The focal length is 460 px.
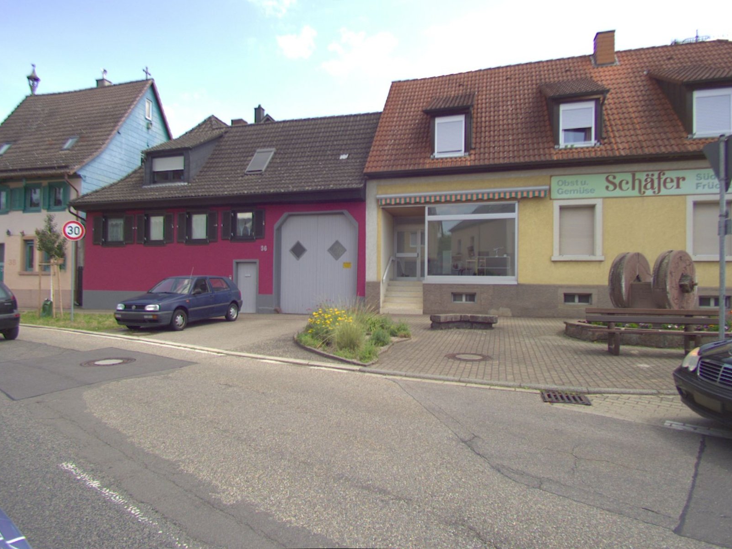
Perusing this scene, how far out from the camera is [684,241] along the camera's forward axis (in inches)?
532

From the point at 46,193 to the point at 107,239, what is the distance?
4.23m

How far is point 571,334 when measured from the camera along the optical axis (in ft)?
34.7

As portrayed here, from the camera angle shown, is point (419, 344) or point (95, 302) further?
point (95, 302)

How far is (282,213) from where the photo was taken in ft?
55.5

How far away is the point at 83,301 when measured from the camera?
19.2m

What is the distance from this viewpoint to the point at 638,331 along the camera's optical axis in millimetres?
9099

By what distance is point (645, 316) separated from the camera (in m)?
9.66

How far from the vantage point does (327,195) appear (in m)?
15.8

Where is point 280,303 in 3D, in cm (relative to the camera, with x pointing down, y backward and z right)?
(104, -1709, -323)

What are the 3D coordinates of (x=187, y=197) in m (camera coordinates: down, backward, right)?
(-2.88, -17.14, -6.85)

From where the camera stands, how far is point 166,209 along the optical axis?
18.0 meters

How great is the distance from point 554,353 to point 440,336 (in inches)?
110

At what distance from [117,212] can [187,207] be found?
3.67 metres

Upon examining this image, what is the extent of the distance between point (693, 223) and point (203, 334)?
13783mm

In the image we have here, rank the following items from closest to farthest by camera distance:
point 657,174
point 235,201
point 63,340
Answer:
point 63,340 < point 657,174 < point 235,201

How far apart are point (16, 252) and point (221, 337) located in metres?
16.3

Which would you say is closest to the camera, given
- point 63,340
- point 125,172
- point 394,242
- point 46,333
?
point 63,340

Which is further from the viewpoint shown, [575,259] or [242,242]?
[242,242]

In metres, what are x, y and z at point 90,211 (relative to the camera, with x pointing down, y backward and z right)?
(-2.64, -18.94, -11.83)

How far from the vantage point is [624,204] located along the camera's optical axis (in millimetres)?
13934

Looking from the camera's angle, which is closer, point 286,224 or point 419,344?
point 419,344

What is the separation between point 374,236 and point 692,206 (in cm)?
929
